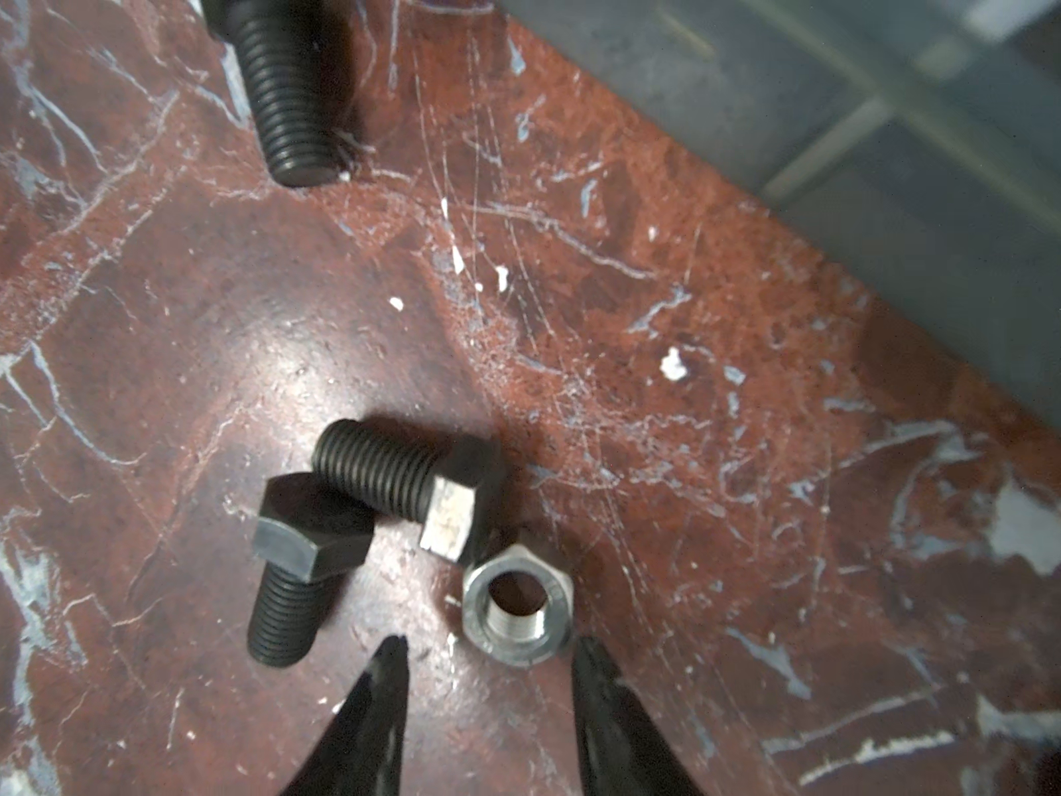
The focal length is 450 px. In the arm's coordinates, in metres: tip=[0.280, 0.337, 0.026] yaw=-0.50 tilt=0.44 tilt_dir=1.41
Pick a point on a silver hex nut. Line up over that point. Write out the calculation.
Silver hex nut: at (515, 605)
Spot straight below the gripper: (482, 646)
Error right in the image: about 0.006 m
Error up in the image: about 0.003 m
Image right, in the arm's axes = (cos(yaw), sin(yaw)) = (cos(-0.50), sin(-0.50)) = (0.878, -0.479)
Image up, in the arm's axes = (-sin(yaw), cos(yaw)) = (0.479, 0.878)
Move = error right * image right + error up * image up = 0.006 * (0.878, -0.479) + 0.003 * (0.479, 0.878) = (0.007, 0.000) m
New position = tip + move = (0.280, 0.337) + (0.007, 0.000) = (0.287, 0.337) m
Distance to move = sqrt(0.007^2 + 0.000^2) = 0.007 m
Lined up before the move (within 0.02 m)? 0.007 < 0.02, so yes
